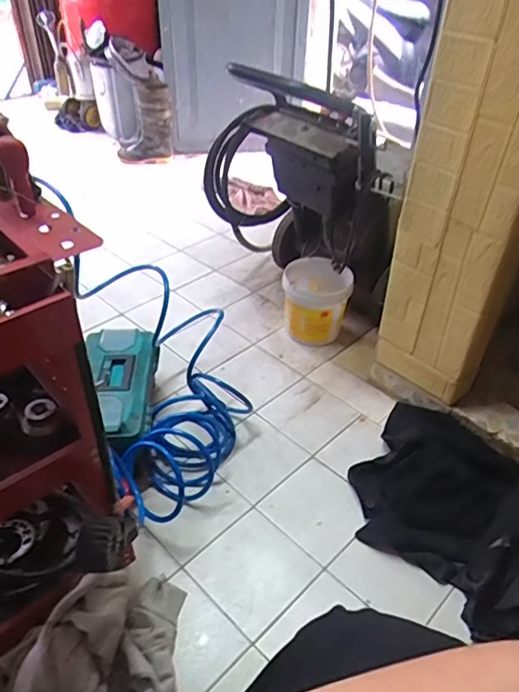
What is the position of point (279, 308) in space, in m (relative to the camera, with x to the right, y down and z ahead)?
(0.070, -0.129, 1.828)

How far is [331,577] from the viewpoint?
106.4cm

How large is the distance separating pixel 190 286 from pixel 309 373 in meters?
0.587

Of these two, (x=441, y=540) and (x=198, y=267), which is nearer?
(x=441, y=540)

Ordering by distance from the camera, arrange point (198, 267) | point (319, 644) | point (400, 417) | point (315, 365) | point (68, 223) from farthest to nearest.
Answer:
point (198, 267), point (315, 365), point (400, 417), point (68, 223), point (319, 644)

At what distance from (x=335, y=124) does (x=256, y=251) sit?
2.388 ft

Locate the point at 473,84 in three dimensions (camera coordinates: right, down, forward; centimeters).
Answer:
(40.6, -49.6, 100.8)

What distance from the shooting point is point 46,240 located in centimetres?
64.7

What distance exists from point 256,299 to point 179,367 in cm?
49.2

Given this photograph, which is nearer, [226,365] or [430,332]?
[430,332]

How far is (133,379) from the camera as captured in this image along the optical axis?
125.5 centimetres

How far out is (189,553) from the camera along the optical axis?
3.593 feet

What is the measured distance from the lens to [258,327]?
174.7cm

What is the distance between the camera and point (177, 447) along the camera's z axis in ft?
4.118

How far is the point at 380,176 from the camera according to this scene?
1.393m

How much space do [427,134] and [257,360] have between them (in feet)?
2.570

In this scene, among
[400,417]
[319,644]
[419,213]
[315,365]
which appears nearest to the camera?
[319,644]

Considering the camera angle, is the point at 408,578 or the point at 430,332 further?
the point at 430,332

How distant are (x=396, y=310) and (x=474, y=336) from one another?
0.196m

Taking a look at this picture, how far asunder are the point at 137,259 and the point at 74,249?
158.7 cm

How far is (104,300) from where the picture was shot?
5.973 feet

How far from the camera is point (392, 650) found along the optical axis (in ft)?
1.514

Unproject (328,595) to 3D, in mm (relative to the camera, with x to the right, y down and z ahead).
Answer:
(134, 486, 1033)
